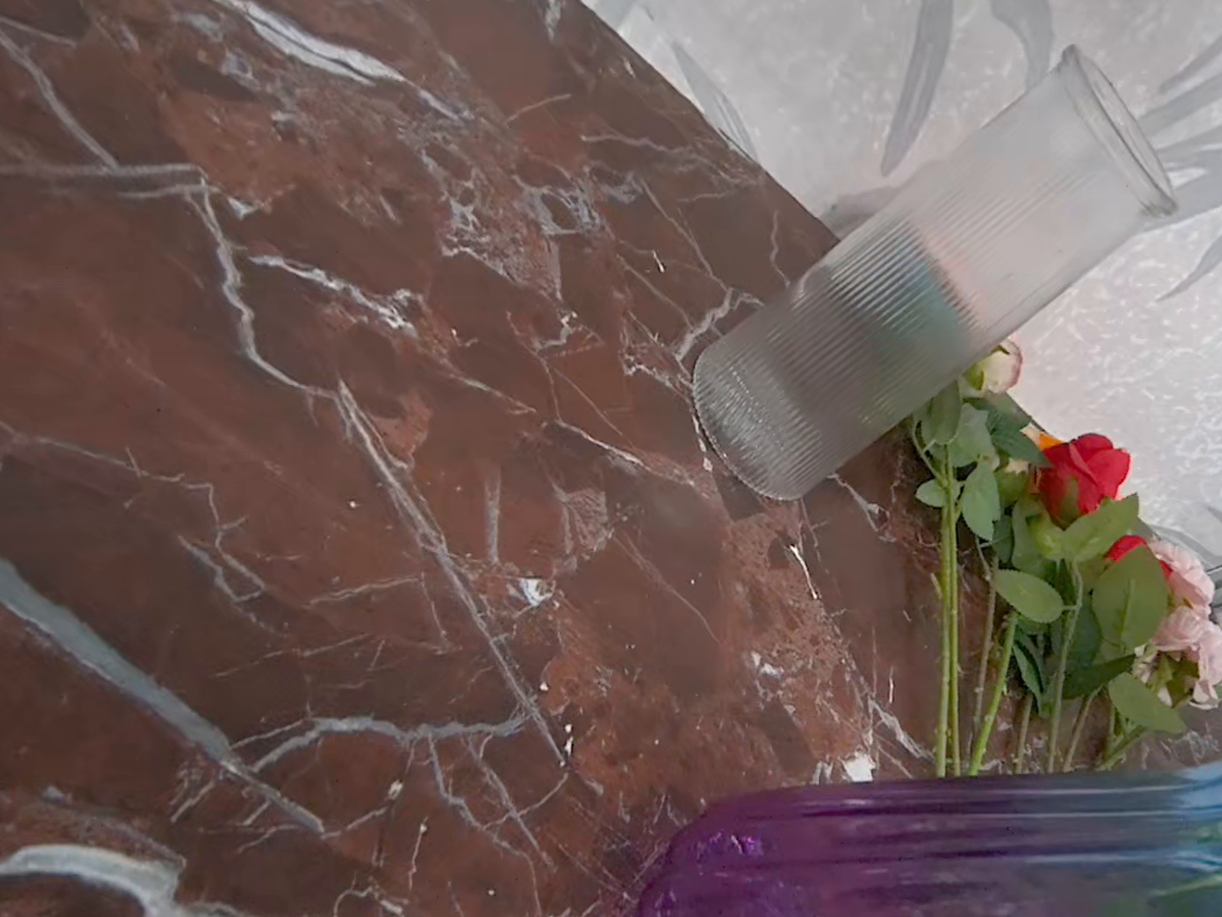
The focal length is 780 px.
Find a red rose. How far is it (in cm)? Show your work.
Location: (1085, 473)
Edge pixels: (1038, 494), (1124, 452)
Size in pixels = sqrt((1124 - 1038)^2 + (494 - 452)^2) = 96 px
Physical size ≈ 6.3 cm
Depth = focal length * physical size / size in pixels = 780 * 6.3 / 96 = 51.2 cm
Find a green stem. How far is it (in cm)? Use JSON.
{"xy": [992, 695], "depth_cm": 43.9}
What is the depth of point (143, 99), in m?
0.258
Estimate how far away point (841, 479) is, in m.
0.445
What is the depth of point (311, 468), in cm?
24.6
